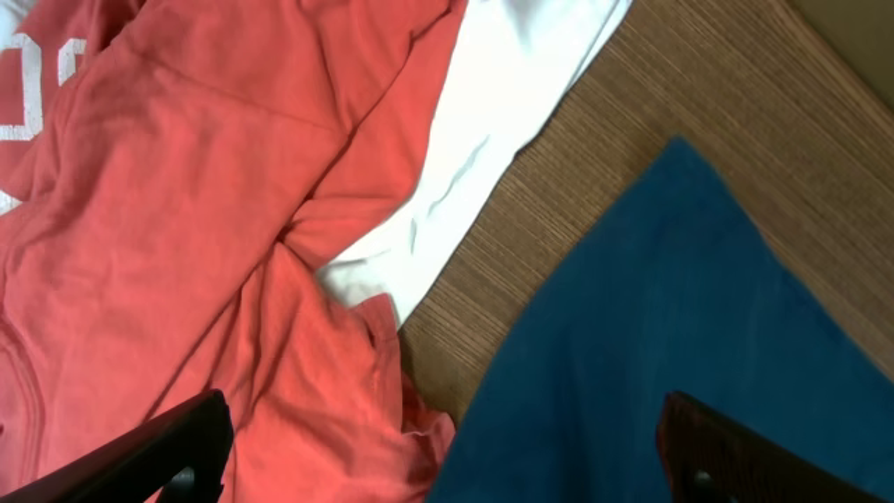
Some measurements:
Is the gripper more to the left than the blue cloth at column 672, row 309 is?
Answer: yes
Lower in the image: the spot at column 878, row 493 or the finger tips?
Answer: the spot at column 878, row 493
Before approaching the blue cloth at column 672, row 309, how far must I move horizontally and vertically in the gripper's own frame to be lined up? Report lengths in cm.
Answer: 13.4 cm right, then 7.5 cm down
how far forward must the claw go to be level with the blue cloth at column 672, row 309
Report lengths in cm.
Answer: 15.3 cm
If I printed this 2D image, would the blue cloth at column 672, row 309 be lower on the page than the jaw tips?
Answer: no
